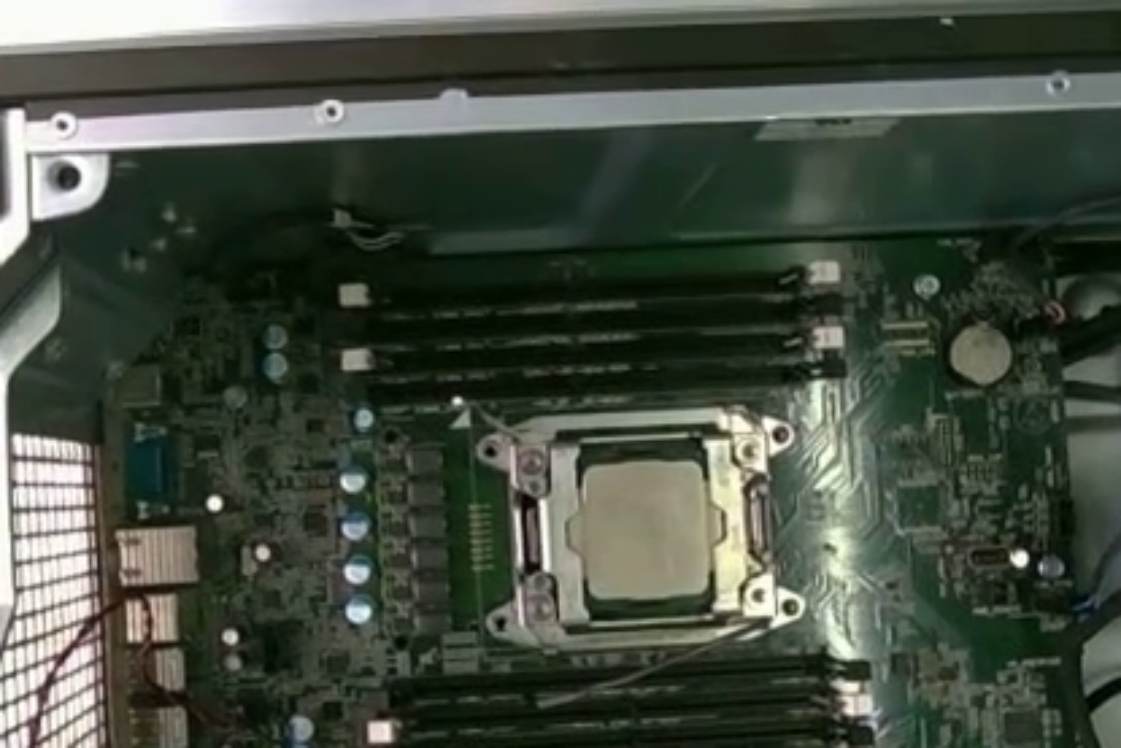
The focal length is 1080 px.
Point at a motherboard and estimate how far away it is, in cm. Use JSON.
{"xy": [655, 554], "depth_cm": 33.8}
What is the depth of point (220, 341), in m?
0.345
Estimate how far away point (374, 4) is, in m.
0.368
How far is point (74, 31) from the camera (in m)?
0.367
